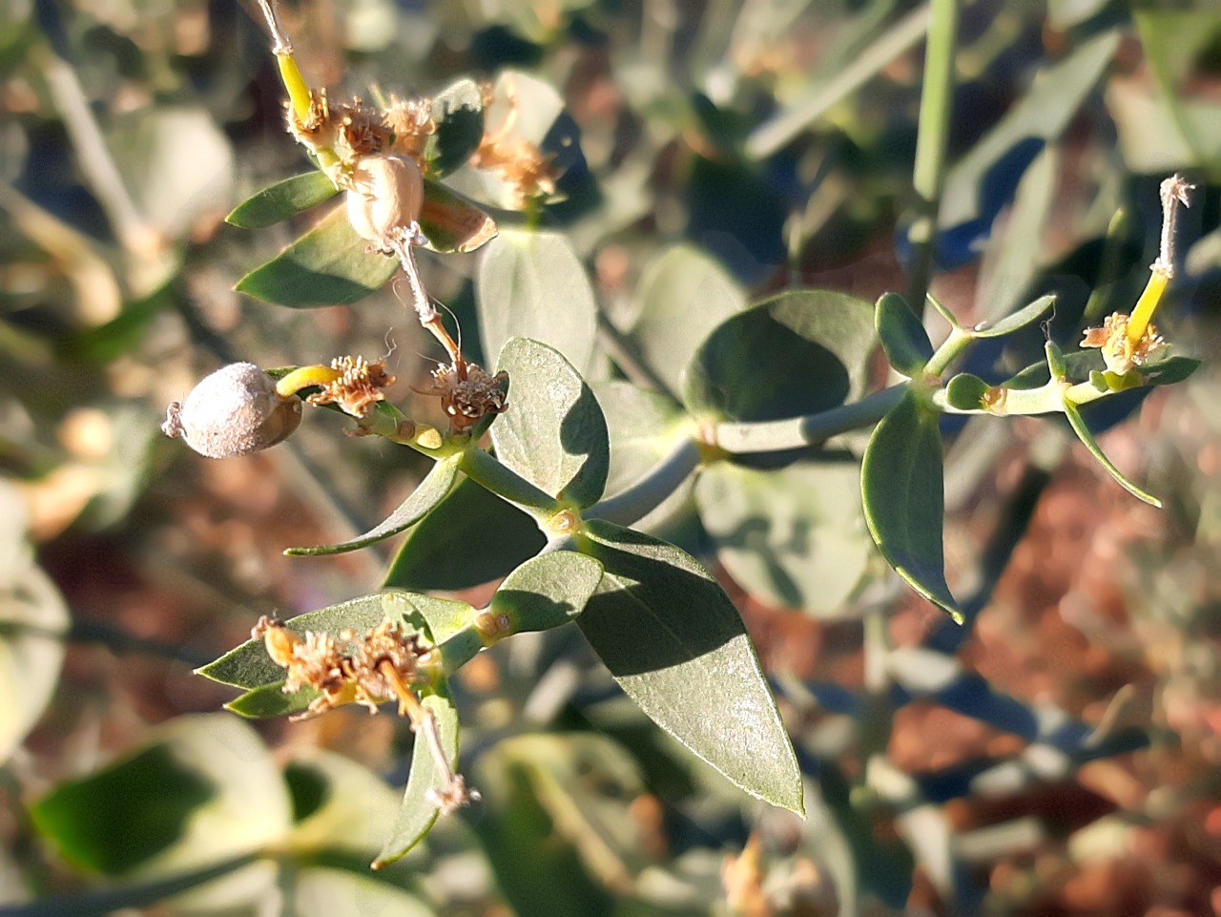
Q1. How far do you reckon the cluster of dried florets at (365, 681) is from the yellow stem segment at (1147, 305)?
A1. Somewhere around 5.1 cm.

Q2. How far back from the lens is the white seed capsule at (234, 413)?
A2. Its depth is about 9.6 cm.

Q3. Is the brown dry stem tip at (1171, 221) less than 20 cm away from where the picture was taken?
A3. Yes.

Q4. I'm wondering how far the brown dry stem tip at (1171, 221) is from the white seed capsule at (234, 413).
A4. Roughly 5.6 cm in a straight line.

Q5. Depth of the yellow stem segment at (1147, 305) from the viewer?
A5. Approximately 10.2 cm.

Q6. The green leaf at (687, 660) and pixel (481, 520): distance?
A6. My estimate is 2.2 cm.

Q7. how far away is the green leaf at (687, 660) from the camera in this shot
A7. It's roughly 10.7 cm from the lens.

